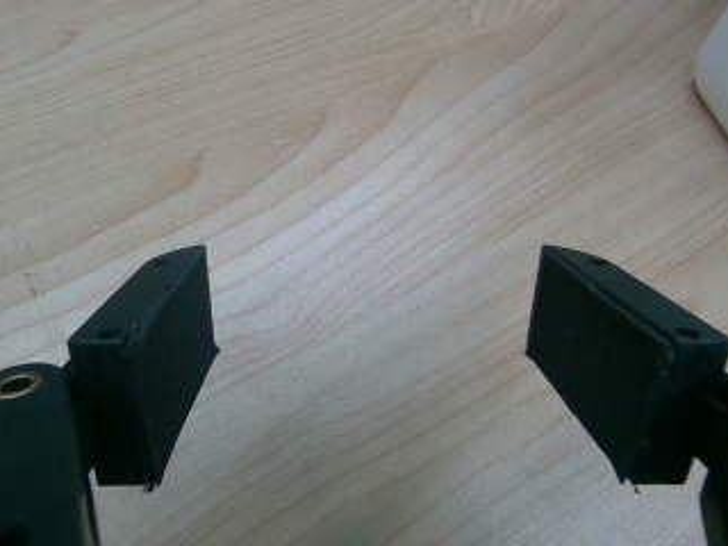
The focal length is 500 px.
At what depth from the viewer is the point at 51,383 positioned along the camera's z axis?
66mm

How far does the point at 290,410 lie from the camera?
0.412 ft

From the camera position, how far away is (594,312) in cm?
8.7

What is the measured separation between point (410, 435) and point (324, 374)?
0.089 ft

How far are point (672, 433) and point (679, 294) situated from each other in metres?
0.098

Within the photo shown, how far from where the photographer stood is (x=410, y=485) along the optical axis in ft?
0.389

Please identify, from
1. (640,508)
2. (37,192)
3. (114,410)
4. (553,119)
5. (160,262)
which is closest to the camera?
(114,410)

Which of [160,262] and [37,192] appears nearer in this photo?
[160,262]

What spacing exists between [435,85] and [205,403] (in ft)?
0.504

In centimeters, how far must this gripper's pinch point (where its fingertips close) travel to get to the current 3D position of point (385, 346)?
3.2

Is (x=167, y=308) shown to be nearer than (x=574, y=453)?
Yes

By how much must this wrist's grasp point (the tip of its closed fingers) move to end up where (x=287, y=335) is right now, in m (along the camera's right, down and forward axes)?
(-0.024, 0.015, 0.025)

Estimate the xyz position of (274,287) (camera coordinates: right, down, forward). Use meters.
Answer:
(-0.027, 0.004, 0.145)

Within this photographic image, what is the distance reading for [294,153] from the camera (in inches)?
6.91

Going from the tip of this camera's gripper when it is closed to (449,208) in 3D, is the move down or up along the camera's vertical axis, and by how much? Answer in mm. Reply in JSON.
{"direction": "up", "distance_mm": 24}

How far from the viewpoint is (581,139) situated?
193 mm

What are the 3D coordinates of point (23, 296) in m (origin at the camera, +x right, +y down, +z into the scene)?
(-0.097, 0.007, 0.135)

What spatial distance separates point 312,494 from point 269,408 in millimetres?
24

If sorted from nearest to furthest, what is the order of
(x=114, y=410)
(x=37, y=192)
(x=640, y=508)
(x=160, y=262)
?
1. (x=114, y=410)
2. (x=160, y=262)
3. (x=640, y=508)
4. (x=37, y=192)

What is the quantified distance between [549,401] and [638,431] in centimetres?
5.8

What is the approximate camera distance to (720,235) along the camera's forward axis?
0.173 metres

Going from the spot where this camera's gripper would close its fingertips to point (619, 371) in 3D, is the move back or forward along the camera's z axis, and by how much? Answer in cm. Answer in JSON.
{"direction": "back", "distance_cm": 3.1}

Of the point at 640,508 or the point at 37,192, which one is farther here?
the point at 37,192

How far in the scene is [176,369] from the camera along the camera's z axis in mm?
84

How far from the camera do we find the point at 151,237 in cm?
15.0

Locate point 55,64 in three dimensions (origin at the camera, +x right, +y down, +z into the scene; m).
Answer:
(-0.125, -0.085, 0.192)
